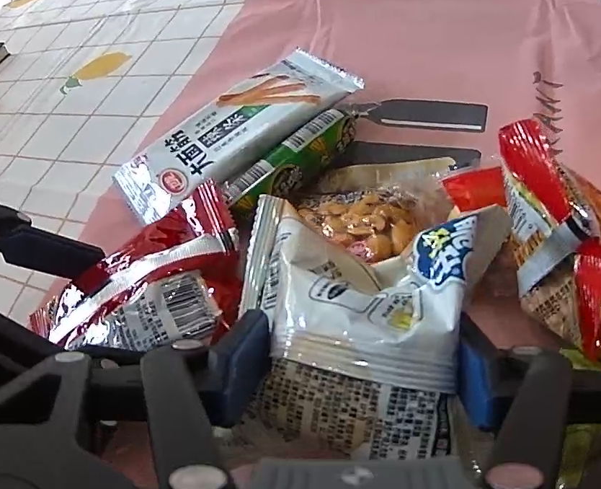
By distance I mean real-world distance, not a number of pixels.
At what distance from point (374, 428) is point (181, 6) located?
0.442m

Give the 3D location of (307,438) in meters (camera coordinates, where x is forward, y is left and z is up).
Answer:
(0.122, -0.001, -0.046)

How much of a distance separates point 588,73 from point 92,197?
1.040 feet

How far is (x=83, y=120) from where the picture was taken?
0.377m

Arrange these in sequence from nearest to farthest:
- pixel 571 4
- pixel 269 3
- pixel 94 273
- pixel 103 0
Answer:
pixel 94 273
pixel 571 4
pixel 269 3
pixel 103 0

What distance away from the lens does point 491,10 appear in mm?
352

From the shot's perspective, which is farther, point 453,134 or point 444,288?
point 453,134

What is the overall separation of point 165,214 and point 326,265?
12.1 centimetres

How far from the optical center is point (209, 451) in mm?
66

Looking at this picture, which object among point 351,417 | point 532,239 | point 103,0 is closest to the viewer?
point 351,417

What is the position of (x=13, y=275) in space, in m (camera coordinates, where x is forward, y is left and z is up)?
(0.291, 0.172, -0.022)

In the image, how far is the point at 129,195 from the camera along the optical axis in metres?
0.279

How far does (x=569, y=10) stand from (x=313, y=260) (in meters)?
0.324

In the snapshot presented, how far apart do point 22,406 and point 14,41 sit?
0.586 meters

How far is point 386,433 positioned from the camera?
116mm

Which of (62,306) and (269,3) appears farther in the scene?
(269,3)

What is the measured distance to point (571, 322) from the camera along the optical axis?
15.9 cm

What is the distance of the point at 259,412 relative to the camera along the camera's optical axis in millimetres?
125

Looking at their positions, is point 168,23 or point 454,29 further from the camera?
point 168,23

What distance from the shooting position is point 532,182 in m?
0.162

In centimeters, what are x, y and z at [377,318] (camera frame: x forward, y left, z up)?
(12.4, -1.7, -1.7)

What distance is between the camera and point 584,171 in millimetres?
246

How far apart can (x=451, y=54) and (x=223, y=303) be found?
22.9cm
